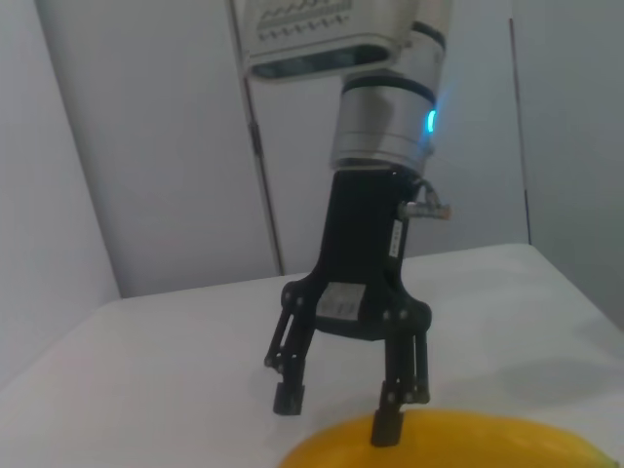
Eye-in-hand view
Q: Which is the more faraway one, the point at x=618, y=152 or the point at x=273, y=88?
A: The point at x=273, y=88.
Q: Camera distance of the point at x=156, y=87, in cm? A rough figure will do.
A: Roughly 83 centimeters.
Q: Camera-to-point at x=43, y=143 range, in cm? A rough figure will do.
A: Roughly 78 centimeters.
